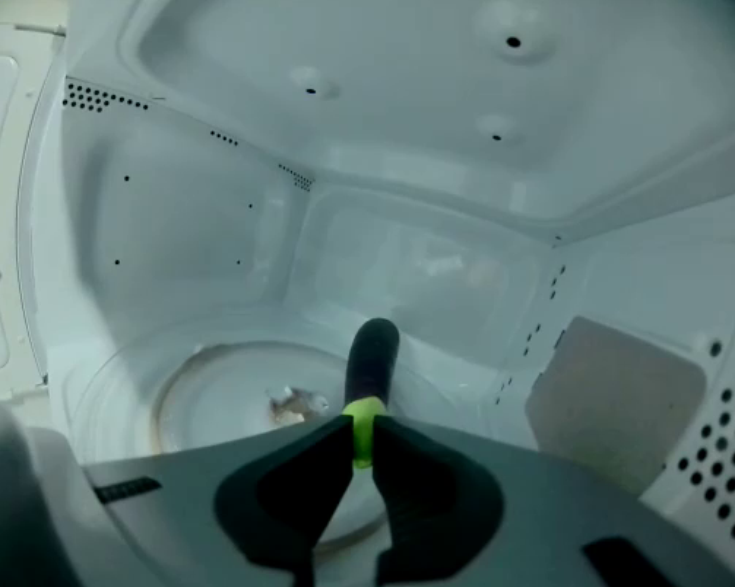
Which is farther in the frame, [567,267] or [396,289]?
[396,289]

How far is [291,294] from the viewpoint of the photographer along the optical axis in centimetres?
28.3

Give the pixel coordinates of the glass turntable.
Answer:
(209,390)

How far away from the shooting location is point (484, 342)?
0.681 ft

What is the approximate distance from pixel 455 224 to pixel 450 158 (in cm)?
7.8

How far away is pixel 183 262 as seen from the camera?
0.17 m

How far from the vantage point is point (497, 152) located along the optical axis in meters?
0.12

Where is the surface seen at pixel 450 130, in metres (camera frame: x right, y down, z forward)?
(0.052, -0.102, 0.117)

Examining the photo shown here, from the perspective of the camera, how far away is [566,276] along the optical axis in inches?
5.53

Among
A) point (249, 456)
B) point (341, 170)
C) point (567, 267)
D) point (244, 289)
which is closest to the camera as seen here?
point (249, 456)

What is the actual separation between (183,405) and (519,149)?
25.1 cm

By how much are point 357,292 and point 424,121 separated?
182 millimetres

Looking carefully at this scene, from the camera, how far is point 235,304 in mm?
227

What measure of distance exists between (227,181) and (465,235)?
23.6cm

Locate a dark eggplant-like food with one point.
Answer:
[371,355]

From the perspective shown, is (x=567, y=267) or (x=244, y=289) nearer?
(x=567, y=267)

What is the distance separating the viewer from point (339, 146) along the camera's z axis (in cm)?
17.5

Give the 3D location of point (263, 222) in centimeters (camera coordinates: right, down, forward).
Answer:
(-11.9, -8.3, 23.7)

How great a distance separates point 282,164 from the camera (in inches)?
8.37
